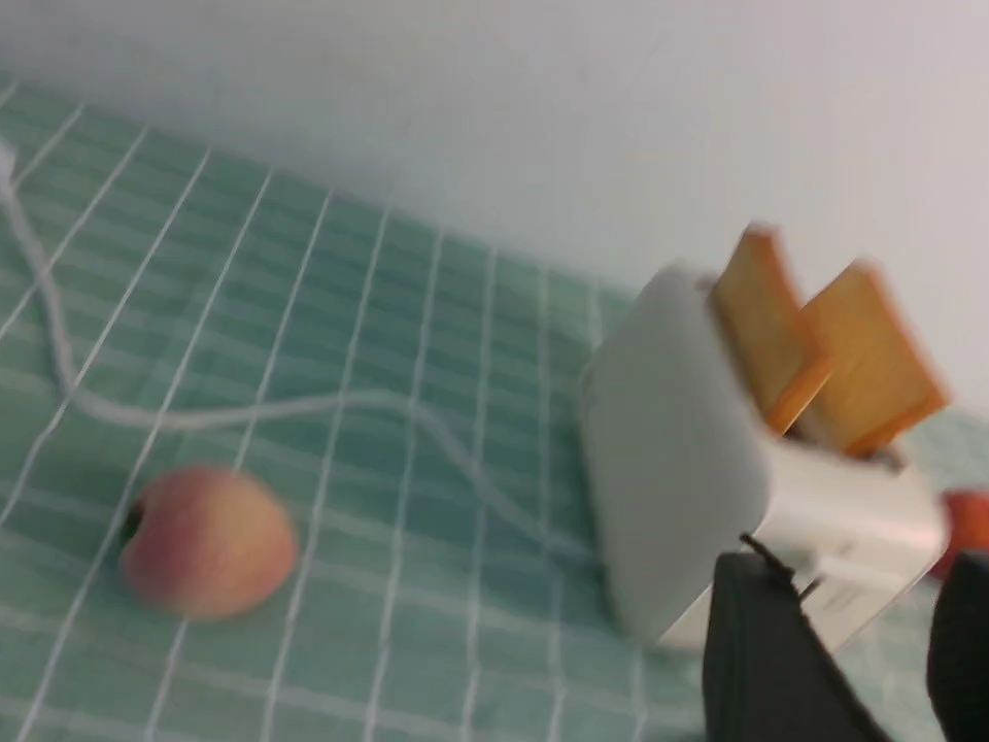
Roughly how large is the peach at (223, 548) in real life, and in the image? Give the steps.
True size ≈ 7.8 cm
Endpoints: (129, 513), (290, 573)
Apparent size = √((290 − 129)² + (573 − 513)²) = 172 px
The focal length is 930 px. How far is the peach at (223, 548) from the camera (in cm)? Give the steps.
Depth = focal length × true size ÷ apparent size = 930 × 7.8 ÷ 172 = 42.2 cm
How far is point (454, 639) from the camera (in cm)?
49.4
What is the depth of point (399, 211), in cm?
78.1
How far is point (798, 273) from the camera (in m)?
0.837
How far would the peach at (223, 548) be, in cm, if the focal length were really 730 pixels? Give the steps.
Depth = focal length × true size ÷ apparent size = 730 × 7.8 ÷ 172 = 33.1 cm
